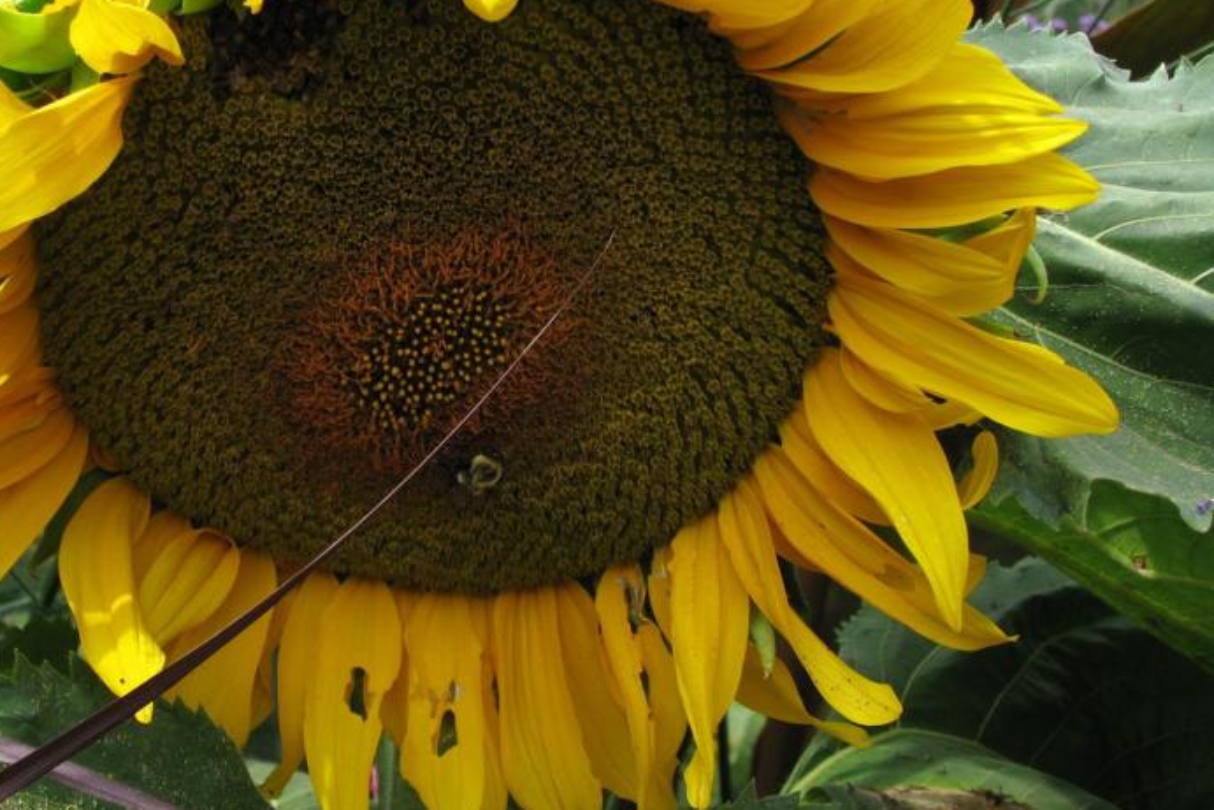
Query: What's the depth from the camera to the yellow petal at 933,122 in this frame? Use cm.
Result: Around 64.2 cm.
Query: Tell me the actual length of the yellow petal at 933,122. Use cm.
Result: Around 7.4 cm.
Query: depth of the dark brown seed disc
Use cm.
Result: Around 68.2 cm.
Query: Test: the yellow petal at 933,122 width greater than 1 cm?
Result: Yes.
